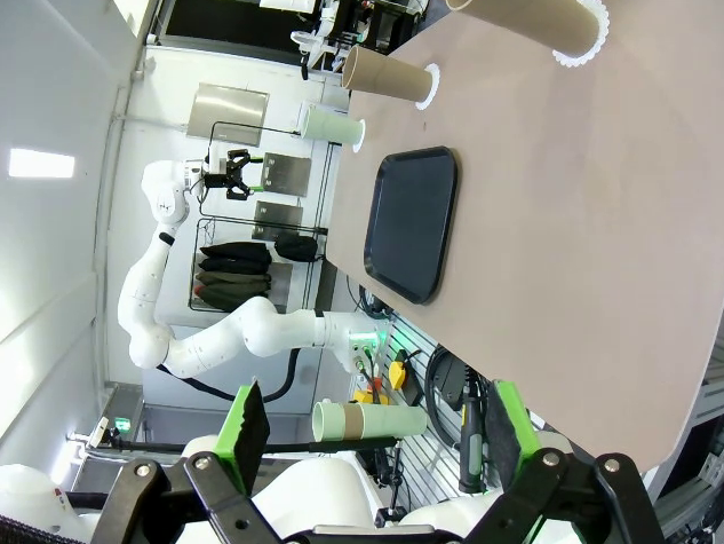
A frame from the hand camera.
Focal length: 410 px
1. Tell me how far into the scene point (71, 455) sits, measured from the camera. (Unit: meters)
2.82 m
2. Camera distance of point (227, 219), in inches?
169 in
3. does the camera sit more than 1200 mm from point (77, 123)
yes
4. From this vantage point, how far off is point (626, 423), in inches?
12 in
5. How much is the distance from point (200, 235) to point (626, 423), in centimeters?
450 cm
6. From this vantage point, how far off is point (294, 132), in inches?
174 in
